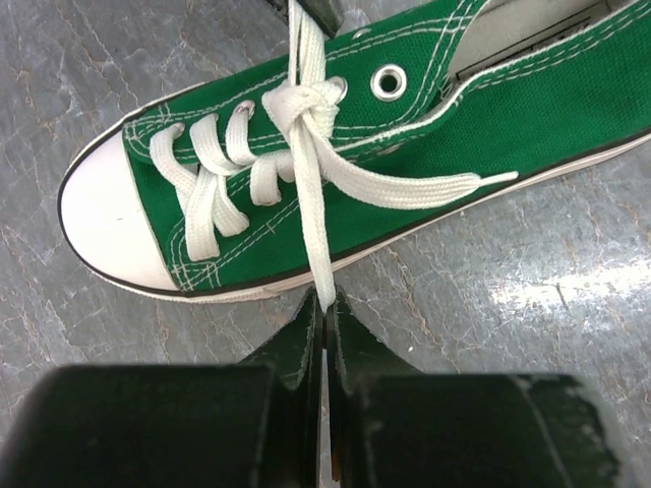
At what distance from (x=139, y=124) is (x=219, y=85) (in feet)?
0.12

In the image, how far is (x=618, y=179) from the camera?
0.15m

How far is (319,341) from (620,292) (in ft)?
0.42

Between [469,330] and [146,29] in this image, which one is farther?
[146,29]

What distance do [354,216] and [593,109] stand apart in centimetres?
8.0

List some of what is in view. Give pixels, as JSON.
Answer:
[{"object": "lace", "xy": [317, 234]}]

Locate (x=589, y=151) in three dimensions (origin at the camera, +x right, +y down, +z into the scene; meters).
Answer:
(0.082, -0.030, 0.124)

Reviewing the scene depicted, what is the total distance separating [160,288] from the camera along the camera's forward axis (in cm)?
17.2

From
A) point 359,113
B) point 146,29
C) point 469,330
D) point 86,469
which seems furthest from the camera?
point 146,29

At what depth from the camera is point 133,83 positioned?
0.20 metres

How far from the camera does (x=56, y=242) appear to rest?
0.740ft

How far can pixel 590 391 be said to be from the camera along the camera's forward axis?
34 millimetres

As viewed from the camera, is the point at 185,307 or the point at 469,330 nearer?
the point at 469,330

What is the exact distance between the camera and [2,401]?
25.0 centimetres

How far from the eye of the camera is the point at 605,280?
0.15 m

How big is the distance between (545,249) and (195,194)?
13.6cm

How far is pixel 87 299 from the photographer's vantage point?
22.4 centimetres

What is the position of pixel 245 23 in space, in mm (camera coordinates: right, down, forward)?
(-39, -102, 182)
